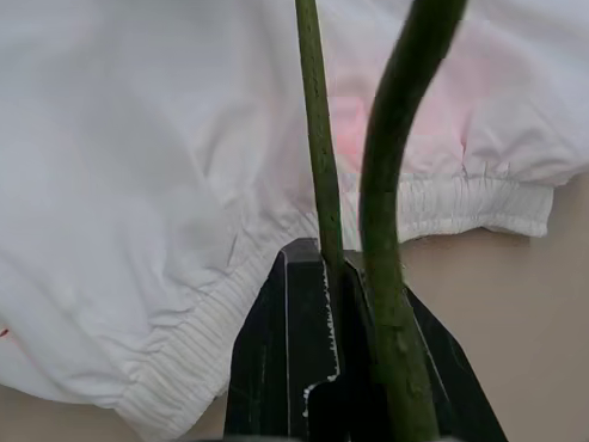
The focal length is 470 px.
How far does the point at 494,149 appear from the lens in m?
0.209

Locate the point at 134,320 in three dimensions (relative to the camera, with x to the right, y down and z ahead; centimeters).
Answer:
(-5.8, 3.6, 17.0)

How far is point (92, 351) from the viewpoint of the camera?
0.164m

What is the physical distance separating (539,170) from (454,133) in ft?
0.142

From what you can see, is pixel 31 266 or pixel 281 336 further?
pixel 31 266

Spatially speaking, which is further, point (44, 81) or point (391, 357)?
point (44, 81)

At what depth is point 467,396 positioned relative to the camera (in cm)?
6.0

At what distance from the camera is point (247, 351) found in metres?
0.065

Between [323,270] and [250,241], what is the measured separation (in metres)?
0.108

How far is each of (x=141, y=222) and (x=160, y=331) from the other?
0.044 metres

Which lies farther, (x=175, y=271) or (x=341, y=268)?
(x=175, y=271)

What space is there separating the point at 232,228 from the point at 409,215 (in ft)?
0.251

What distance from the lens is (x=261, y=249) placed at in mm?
179

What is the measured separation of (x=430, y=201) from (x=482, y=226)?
5.7 centimetres

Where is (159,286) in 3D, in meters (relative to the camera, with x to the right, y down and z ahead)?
(-0.050, 0.024, 0.175)

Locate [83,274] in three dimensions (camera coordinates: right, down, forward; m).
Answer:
(-0.079, 0.020, 0.175)

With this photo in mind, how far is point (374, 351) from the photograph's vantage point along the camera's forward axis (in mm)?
63

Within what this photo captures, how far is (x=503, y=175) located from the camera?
0.212 metres

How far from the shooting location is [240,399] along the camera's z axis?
6.0 centimetres

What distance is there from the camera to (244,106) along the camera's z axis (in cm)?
20.8
